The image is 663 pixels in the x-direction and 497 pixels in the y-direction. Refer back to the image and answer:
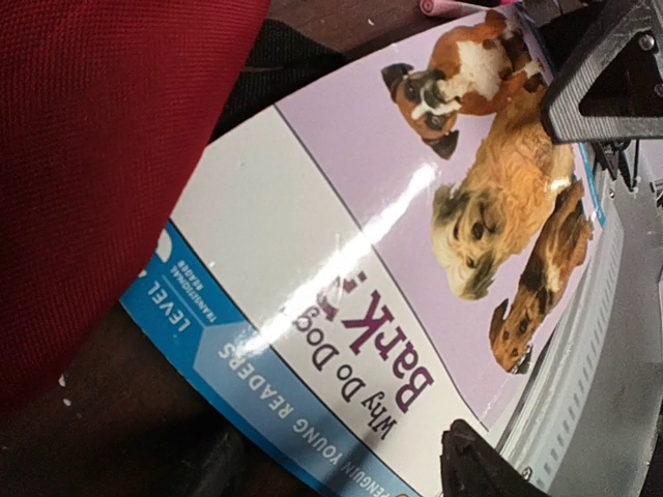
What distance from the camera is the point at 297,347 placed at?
9.2 centimetres

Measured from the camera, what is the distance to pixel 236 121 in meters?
0.103

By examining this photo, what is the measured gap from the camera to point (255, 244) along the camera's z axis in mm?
87

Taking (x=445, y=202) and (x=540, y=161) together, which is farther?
(x=540, y=161)

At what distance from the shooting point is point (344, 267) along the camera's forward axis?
0.323 ft

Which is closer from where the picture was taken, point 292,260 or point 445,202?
point 292,260

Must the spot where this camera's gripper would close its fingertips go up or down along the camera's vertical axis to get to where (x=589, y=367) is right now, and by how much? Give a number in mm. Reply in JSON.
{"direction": "down", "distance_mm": 29}

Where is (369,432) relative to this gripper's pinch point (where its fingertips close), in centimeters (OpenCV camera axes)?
(0.8, 0.4, 1.1)

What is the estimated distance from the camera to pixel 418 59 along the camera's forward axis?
0.107 meters

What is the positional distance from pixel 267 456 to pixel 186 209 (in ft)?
0.258

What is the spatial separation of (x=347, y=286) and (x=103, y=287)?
0.064m

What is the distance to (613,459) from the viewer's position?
0.789ft

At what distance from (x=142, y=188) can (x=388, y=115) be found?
7.5 cm

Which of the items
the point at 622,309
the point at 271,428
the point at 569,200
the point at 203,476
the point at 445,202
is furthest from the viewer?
the point at 622,309

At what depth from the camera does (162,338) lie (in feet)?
0.252

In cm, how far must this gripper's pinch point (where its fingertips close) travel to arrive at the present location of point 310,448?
1.1

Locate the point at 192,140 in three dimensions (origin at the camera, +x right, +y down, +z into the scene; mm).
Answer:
(-35, -28, 73)

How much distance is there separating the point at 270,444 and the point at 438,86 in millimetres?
129

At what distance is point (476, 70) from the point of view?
0.120m

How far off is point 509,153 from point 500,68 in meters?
0.039

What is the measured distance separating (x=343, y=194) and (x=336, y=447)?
77 millimetres

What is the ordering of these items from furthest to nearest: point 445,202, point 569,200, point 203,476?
point 569,200
point 445,202
point 203,476

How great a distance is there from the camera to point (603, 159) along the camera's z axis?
10.80 inches

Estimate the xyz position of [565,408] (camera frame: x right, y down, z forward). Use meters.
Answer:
(0.151, 0.100, 0.186)

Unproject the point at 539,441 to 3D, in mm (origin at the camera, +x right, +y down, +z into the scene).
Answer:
(121, 111, 168)

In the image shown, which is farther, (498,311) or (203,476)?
(498,311)

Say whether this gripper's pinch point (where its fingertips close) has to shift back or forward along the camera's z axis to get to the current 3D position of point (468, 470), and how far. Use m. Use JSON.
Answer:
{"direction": "back", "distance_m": 0.020}
